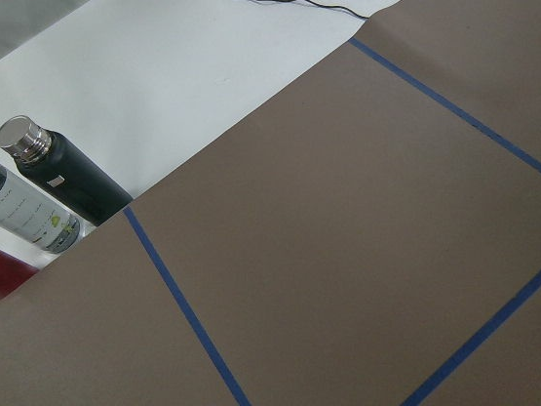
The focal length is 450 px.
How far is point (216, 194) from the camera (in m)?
0.58
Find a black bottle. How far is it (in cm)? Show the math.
Location: (46, 157)
Edge pixels: (43, 188), (78, 149)
Size in pixels = sqrt((78 - 43)**2 + (188 - 149)**2) = 52 px
True size ~ 6.6 cm
Depth = focal length * true size / size in pixels = 450 * 6.6 / 52 = 57.1 cm
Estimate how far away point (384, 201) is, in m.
0.53
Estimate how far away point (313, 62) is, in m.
0.81
